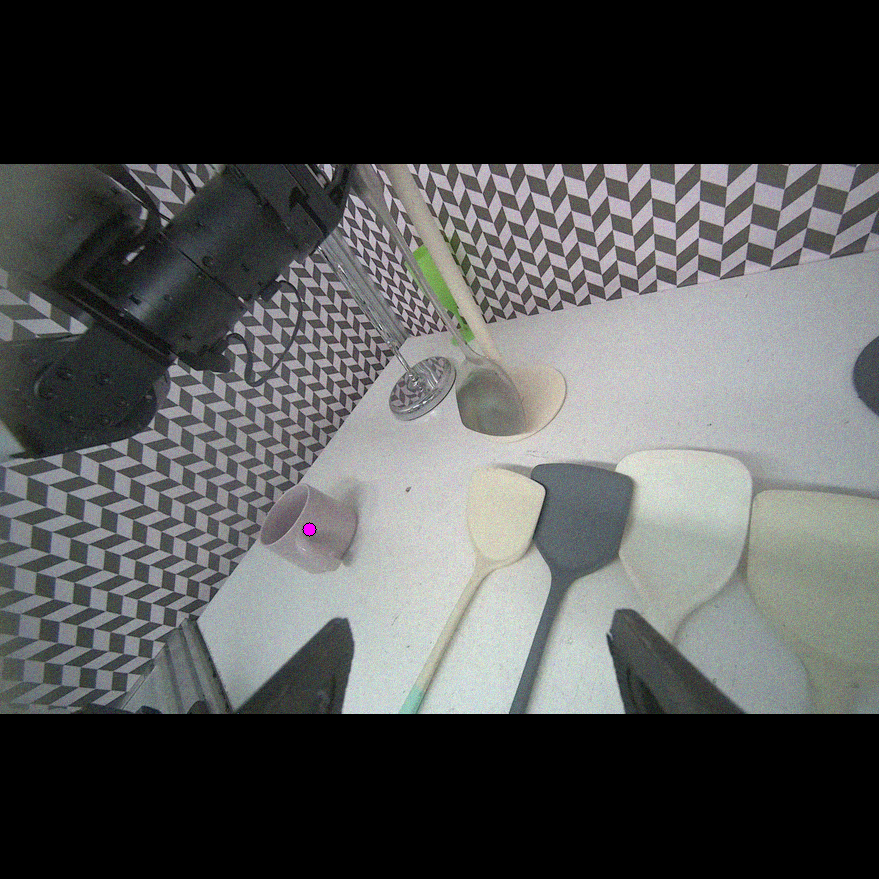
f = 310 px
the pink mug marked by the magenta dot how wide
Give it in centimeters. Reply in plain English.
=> Probably around 12.9 cm.
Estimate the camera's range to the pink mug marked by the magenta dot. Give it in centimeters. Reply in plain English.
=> 40.4 cm.
